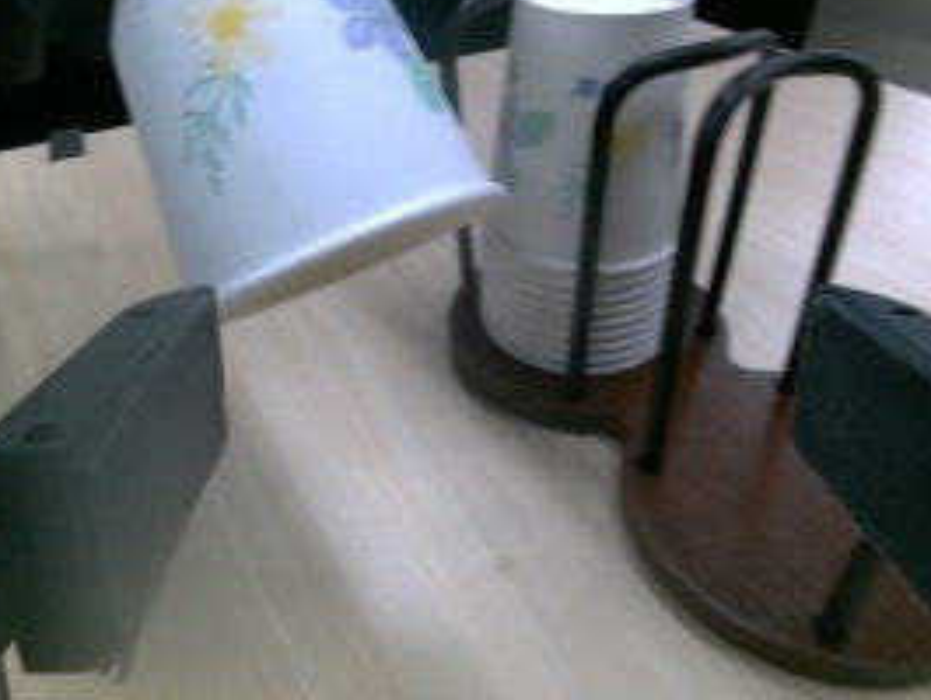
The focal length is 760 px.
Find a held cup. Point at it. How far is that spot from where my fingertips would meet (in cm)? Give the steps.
Where the fingertips would meet: pixel (503, 323), depth: about 11.2 cm
Held cup: pixel (281, 71), depth: about 13.1 cm
Forward = object depth - fingertip depth = 13.1 - 11.2 = 1.9 cm
Right of the fingertips: about -3.7 cm
Down from the fingertips: about -4.2 cm
Total distance = sqrt(forward^2 + right^2 + down^2) = sqrt(1.9^2 + (-3.7)^2 + (-4.2)^2) = 5.9 cm
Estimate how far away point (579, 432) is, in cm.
26.0
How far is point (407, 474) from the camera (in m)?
0.249
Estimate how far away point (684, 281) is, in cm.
19.7
